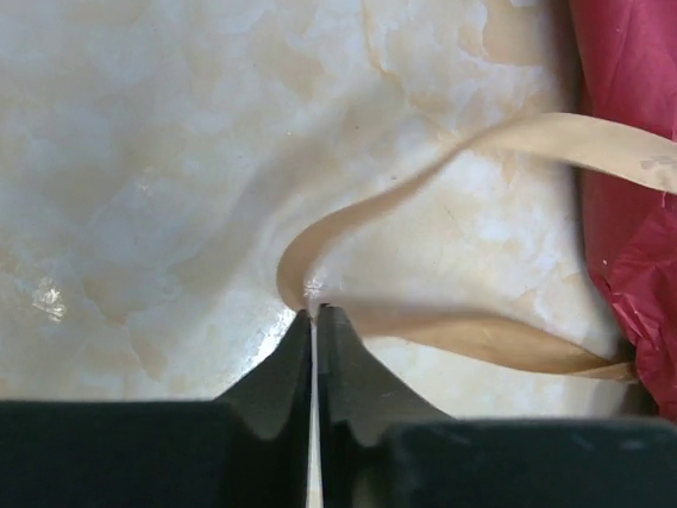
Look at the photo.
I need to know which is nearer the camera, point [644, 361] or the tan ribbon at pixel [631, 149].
Looking at point [644, 361] and the tan ribbon at pixel [631, 149], the camera sits closer to the tan ribbon at pixel [631, 149].
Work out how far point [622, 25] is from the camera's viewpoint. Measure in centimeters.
The depth of point [622, 25] is 18.3 centimeters.
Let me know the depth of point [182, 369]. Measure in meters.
Along the camera's viewing axis, point [182, 369] is 0.176 meters out.
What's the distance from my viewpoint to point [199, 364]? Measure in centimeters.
The depth of point [199, 364] is 17.8 centimeters.
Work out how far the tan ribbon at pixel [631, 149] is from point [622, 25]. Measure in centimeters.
The segment joining the tan ribbon at pixel [631, 149] and point [622, 25] has a length of 4.4 centimeters.
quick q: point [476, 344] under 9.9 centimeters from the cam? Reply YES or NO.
NO
